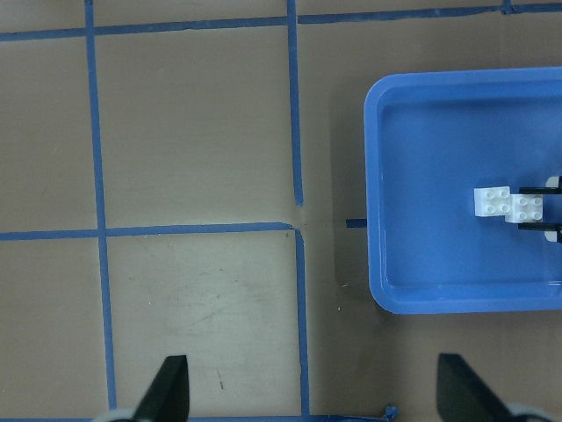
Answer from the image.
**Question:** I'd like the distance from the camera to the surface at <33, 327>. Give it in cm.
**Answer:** 51

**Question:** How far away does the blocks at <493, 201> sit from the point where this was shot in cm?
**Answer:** 46

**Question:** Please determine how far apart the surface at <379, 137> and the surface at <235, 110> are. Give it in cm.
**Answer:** 17

